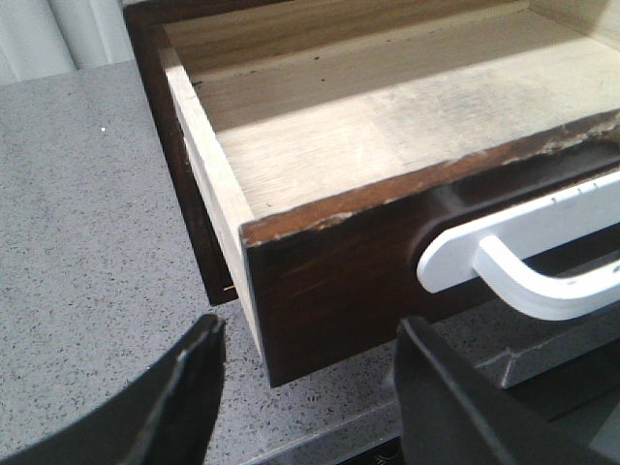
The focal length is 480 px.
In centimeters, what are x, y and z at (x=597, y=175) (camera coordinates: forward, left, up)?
(16.8, -10.0, 1.3)

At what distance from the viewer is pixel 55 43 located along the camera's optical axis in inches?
25.98

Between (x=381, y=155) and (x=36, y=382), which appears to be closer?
(x=381, y=155)

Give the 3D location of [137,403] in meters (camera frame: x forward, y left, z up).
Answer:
(0.074, 0.027, -0.029)

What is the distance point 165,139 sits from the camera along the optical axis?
25.9 centimetres

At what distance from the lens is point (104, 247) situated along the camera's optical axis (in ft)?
1.327

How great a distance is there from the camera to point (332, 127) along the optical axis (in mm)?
303

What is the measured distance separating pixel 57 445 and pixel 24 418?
285 mm

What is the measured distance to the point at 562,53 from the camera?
1.149 feet

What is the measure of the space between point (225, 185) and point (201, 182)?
6.8 centimetres

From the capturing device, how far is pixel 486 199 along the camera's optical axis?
152 mm

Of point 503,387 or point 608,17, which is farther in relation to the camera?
point 608,17

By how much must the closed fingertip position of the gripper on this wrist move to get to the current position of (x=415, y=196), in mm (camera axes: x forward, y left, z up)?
(22, -31, 38)

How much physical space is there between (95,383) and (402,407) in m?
0.263

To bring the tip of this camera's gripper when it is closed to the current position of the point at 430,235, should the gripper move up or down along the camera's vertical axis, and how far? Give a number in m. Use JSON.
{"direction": "up", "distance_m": 0.026}

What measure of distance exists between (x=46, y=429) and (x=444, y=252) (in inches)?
10.49

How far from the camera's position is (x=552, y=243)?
176mm

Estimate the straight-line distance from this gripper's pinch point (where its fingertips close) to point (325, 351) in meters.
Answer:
0.057

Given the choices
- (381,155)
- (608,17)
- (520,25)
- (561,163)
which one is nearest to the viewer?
(561,163)

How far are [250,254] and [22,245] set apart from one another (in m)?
0.367

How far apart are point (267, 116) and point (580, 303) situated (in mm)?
218

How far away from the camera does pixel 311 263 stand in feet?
0.453

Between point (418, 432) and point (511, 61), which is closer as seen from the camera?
point (418, 432)

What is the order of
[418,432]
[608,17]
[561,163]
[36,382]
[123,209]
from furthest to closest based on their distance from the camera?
1. [123,209]
2. [608,17]
3. [36,382]
4. [561,163]
5. [418,432]

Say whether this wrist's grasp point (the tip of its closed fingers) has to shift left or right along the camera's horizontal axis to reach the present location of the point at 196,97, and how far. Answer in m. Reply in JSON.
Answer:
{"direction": "left", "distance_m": 0.052}

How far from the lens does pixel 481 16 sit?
1.297ft

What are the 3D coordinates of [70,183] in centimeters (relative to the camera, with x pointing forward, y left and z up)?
(47.9, 23.9, 2.9)
